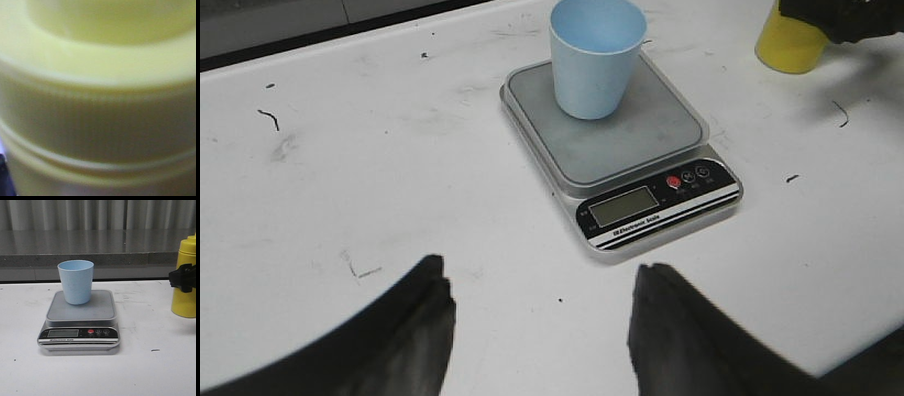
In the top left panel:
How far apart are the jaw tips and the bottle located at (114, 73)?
65 mm
